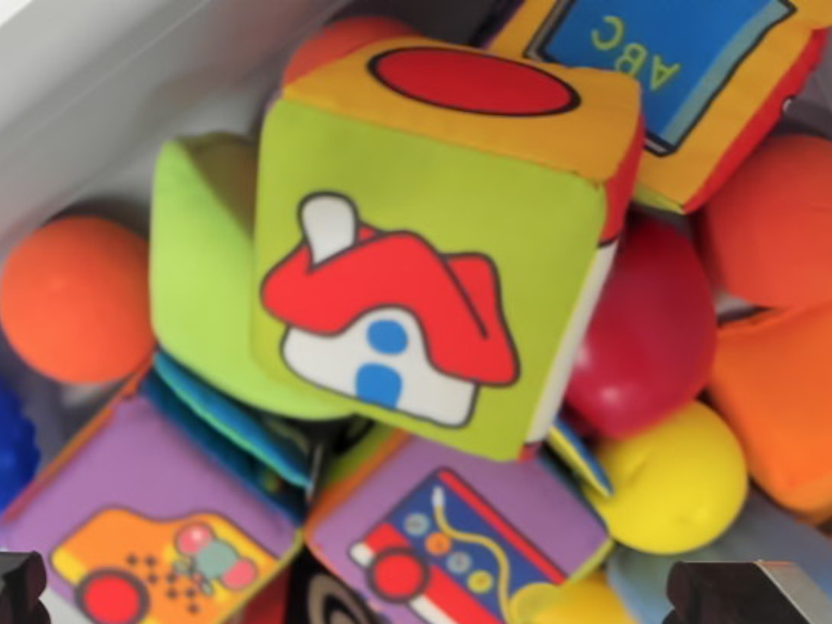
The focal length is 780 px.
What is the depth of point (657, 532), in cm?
29.3
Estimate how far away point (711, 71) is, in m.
0.217
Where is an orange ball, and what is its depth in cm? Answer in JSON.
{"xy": [73, 303], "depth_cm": 25.9}
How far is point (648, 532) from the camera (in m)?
0.294
